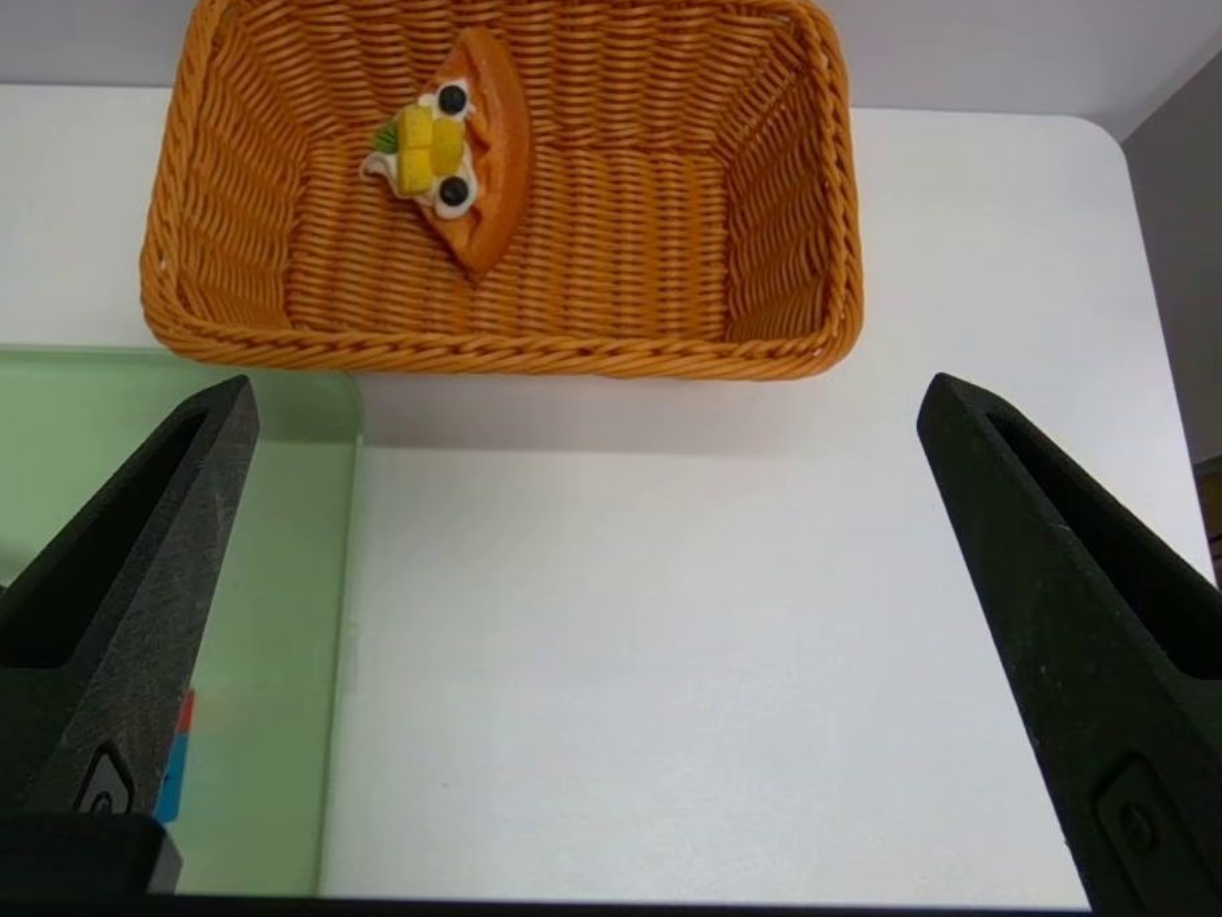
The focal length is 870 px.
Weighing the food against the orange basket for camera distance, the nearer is the food.
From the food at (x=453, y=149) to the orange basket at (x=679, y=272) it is 13.4 cm.
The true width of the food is 6.9 cm.
